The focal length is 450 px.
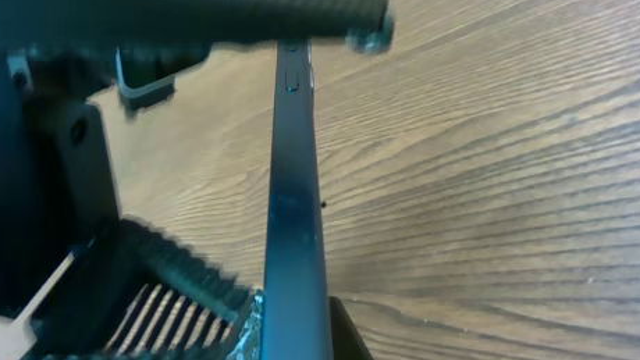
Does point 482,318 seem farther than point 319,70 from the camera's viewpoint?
No

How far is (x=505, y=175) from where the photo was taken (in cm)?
25.6

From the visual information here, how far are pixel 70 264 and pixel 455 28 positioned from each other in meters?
0.32

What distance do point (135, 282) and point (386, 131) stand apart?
245mm

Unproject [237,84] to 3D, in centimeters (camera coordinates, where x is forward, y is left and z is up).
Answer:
(65.1, 12.1, 14.1)

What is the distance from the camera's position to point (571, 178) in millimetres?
228

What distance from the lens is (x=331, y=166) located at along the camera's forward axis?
0.38 m

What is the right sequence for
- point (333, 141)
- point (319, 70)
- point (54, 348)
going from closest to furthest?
point (54, 348) → point (333, 141) → point (319, 70)

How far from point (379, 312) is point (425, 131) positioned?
12.8cm

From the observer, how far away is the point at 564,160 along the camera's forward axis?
23.6 cm

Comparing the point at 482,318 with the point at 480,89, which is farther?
the point at 480,89

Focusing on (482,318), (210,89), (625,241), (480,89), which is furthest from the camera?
(210,89)

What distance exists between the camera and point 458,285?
245mm

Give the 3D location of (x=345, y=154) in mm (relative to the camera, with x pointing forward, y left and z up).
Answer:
(375, -21, 21)

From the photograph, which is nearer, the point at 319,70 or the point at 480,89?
the point at 480,89

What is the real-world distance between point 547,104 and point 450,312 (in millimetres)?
129

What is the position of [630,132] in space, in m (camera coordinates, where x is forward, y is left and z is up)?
(0.218, -0.149, 0.023)

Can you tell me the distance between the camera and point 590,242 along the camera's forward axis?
0.683 ft

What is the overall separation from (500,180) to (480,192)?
13 mm

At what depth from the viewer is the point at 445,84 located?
32.9 cm

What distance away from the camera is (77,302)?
0.13 m

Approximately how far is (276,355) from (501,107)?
0.26m

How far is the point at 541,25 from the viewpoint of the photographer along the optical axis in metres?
0.29
